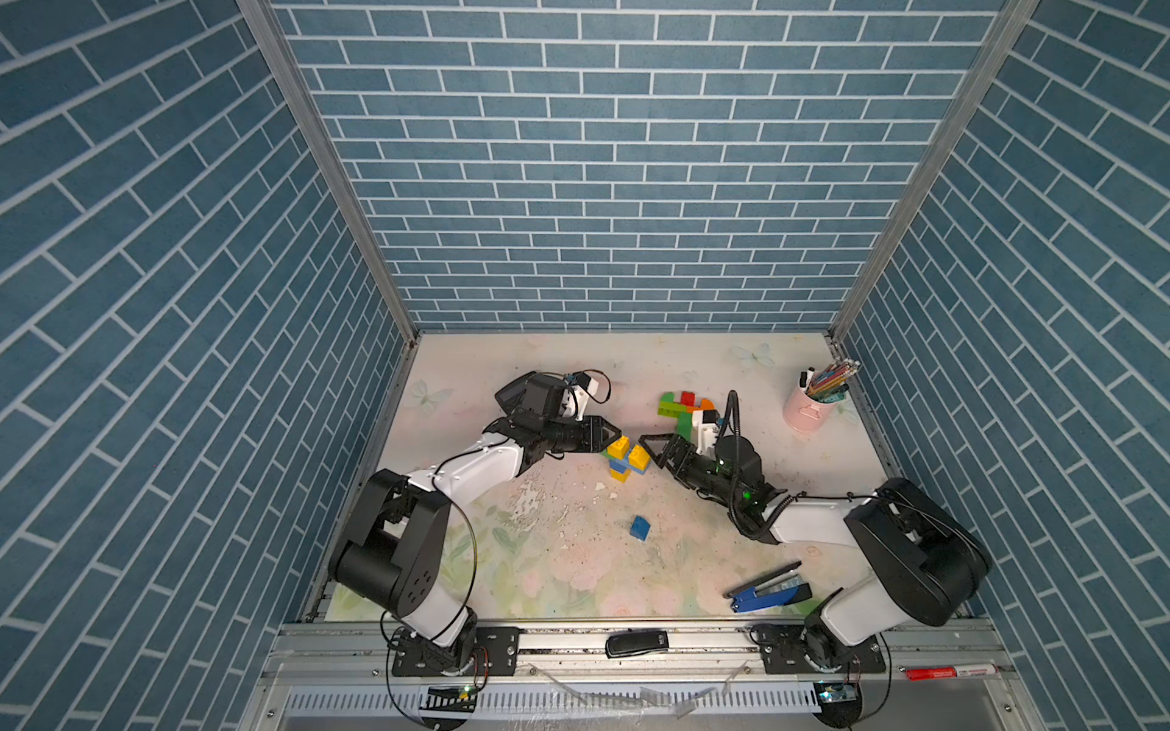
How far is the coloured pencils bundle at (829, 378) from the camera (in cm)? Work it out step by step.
Actual size ≈ 11.7 cm
Endpoints: (810, 397), (848, 359)
Size in the image = √((848 - 810)² + (397 - 359)²) = 54 px
Focal length ≈ 450 px
Depth = focal length · actual size / size in the image = 450 · 11.7 / 54 = 97.5 cm
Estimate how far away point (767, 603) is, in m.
0.793
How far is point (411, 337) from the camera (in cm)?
125.3
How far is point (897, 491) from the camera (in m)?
0.508
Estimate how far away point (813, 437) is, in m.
1.031
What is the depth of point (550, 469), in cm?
97.1
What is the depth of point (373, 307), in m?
1.108
